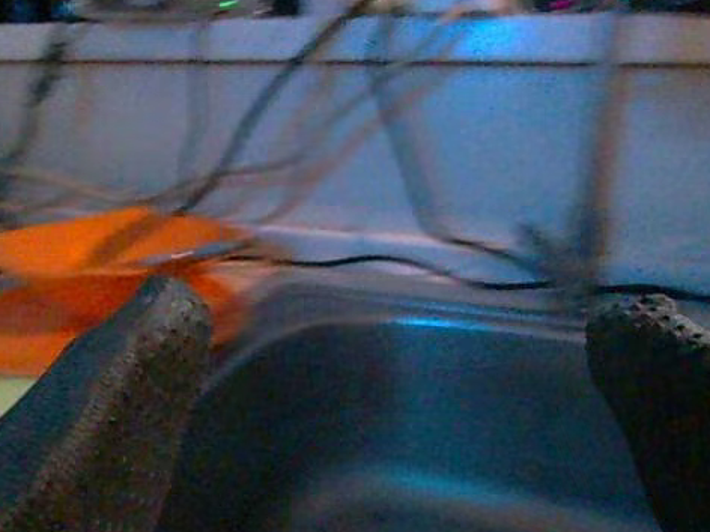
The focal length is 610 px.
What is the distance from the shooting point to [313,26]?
1.711ft

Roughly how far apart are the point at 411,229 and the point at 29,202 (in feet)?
1.490

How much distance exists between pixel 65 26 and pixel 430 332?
0.481 m

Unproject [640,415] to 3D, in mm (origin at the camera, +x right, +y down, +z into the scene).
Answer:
(41, 22, 87)

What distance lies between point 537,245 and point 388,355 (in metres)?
0.147

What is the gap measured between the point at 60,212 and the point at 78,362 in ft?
2.241

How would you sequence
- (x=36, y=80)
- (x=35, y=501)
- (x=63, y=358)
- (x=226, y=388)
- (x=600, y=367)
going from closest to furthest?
1. (x=35, y=501)
2. (x=63, y=358)
3. (x=600, y=367)
4. (x=226, y=388)
5. (x=36, y=80)

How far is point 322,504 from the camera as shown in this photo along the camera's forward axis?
491mm

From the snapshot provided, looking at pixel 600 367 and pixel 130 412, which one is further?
pixel 600 367

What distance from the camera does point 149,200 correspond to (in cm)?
63.2

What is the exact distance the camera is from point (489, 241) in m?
0.539

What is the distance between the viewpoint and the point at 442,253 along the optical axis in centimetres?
55.4

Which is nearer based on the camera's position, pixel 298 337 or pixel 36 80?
pixel 298 337

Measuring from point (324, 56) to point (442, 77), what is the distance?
10.6cm

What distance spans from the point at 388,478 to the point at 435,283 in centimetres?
17.7

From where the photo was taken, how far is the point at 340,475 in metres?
0.502

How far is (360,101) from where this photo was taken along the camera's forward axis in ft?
1.733

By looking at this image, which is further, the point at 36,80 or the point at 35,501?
the point at 36,80

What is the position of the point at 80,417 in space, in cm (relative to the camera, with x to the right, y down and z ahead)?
(-2.9, 1.6, 6.4)

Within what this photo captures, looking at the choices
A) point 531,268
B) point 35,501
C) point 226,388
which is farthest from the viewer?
point 531,268

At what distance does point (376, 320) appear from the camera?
0.495 metres

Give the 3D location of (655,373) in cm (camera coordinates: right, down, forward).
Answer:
(4.2, 1.5, 8.4)

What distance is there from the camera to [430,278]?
56.2 cm
